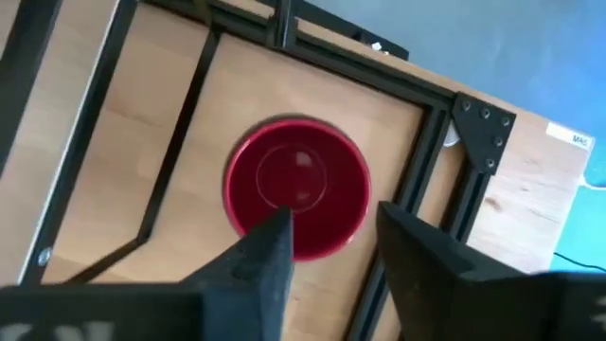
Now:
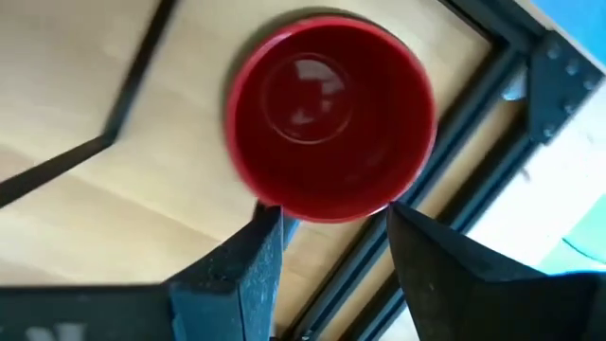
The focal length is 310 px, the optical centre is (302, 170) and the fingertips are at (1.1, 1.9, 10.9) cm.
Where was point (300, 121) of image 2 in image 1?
[289, 195]
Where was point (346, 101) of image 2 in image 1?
[319, 174]
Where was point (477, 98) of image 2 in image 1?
[424, 150]
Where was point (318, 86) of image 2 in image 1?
[297, 166]
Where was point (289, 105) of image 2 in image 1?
[278, 186]
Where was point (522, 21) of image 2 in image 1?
[435, 90]
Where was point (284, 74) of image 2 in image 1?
[268, 164]
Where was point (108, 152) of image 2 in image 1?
[143, 249]
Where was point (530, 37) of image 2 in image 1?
[446, 99]
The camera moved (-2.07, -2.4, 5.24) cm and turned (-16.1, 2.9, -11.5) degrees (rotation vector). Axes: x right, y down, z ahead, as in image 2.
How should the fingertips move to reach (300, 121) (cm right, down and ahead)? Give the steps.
Match in image 1: (289, 195)
Lens distortion: small
Without the rotation = (289, 195) rotated by (16.1, -2.9, 11.5) degrees = (277, 103)
Parallax in x = 277 - 300 = -23 px
Pixels from centre = 277 - 302 = -25 px
Depth = (focal length * move right - pixels from centre * move ahead) / parallax = (310 * (-2.07) - (-25) * 5.24) / (-23) = (-641.7 - (-131)) / (-23) = -510.7 / (-23) = 22.2 cm
Right of the camera = (x - centre x) * depth / focal length = (300 - 302) * 22.2 / 310 = -0.1 cm
Down from the camera = (y - centre y) * depth / focal length = (121 - 170) * 22.2 / 310 = -3.5 cm
From the fingertips = (right, down, depth) - fingertips = (-0.1, -3.5, 22.2) - (1.1, 1.9, 10.9) = (-1.2, -5.4, 11.3) cm
Would the fingertips close on that exact spot? no
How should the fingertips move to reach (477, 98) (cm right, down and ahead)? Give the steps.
Match in image 1: (424, 150)
Lens distortion: small
Without the rotation = (424, 150) rotated by (16.1, -2.9, 11.5) degrees = (422, 85)
Parallax in x = 422 - 477 = -55 px
Pixels from centre = 422 - 302 = 120 px
Depth = (focal length * move right - pixels from centre * move ahead) / parallax = (310 * (-2.07) - 120 * 5.24) / (-55) = (-641.7 - 628.8) / (-55) = -1270.5 / (-55) = 23.1 cm
Right of the camera ≈ 13.2 cm
Down from the camera ≈ -5.4 cm
From the fingertips = (right, down, depth) - fingertips = (13.2, -5.4, 23.1) - (1.1, 1.9, 10.9) = (12.1, -7.3, 12.2) cm
Would the fingertips close on that exact spot? no
